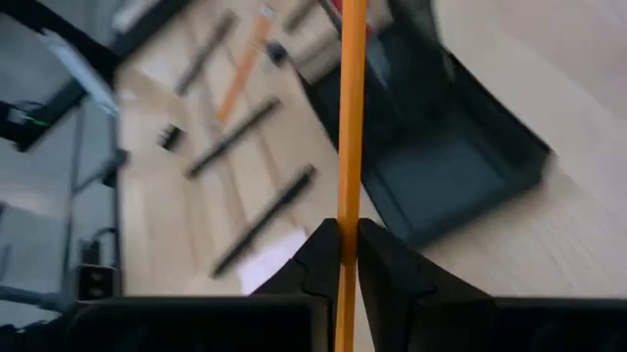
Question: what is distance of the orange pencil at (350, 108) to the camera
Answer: 94mm.

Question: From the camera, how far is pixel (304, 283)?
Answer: 62mm.

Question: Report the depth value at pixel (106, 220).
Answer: 431mm.

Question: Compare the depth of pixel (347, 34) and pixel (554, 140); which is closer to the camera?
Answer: Pixel (347, 34).

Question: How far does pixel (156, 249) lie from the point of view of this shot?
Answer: 362mm.

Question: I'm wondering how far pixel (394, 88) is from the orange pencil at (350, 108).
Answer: 157mm.

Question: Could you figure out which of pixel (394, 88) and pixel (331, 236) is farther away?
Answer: Pixel (394, 88).

